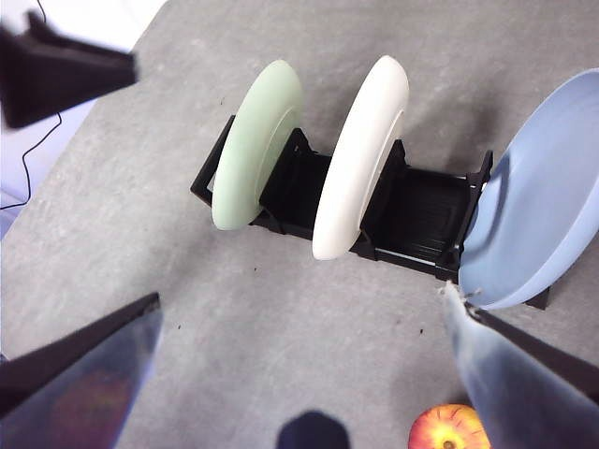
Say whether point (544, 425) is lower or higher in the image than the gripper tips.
In the image, point (544, 425) appears lower than the gripper tips.
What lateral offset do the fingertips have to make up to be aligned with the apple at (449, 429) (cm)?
10.8 cm right or so.
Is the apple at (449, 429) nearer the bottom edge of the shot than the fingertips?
Yes.
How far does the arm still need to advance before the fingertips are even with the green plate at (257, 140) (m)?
About 0.285 m along the axis.
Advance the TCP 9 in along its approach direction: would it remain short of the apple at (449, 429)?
No
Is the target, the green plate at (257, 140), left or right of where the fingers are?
Should be left.
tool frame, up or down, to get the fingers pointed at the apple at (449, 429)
Shift down.
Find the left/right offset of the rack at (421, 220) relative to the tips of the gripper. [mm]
Something like 126 mm right.
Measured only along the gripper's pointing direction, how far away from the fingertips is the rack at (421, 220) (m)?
Estimated 0.314 m.
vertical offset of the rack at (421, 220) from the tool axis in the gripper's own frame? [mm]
It's 91 mm down in the gripper's frame.
